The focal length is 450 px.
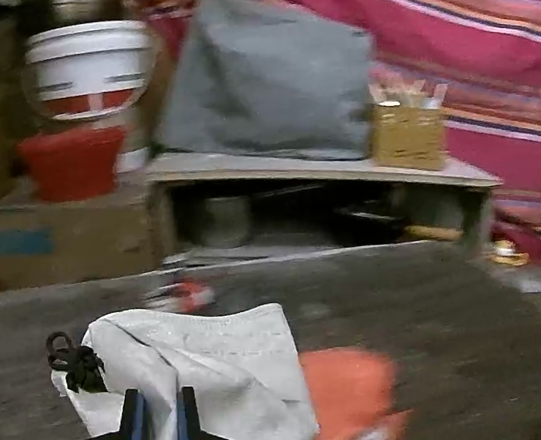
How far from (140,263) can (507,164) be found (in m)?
1.218

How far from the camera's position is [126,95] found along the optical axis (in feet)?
3.261

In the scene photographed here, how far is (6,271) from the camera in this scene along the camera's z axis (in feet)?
2.509

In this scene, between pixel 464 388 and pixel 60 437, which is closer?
pixel 60 437

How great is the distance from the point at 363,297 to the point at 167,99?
748 mm

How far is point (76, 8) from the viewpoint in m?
0.911

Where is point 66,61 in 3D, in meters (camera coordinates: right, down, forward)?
(-0.439, -0.380, 0.919)

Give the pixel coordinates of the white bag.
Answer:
(202,383)

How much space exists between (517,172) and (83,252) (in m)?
1.353

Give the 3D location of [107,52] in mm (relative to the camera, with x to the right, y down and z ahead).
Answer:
(-348, -396, 938)

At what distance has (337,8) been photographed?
3.814 ft

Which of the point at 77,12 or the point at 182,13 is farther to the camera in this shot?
the point at 182,13

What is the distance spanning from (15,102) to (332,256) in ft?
2.881

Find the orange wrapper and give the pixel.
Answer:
(349, 397)

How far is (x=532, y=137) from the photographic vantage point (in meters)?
1.346

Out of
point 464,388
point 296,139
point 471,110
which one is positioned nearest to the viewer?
point 464,388

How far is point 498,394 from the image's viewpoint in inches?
13.27

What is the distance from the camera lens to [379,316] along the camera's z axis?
0.456 metres

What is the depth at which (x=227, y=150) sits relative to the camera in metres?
1.043
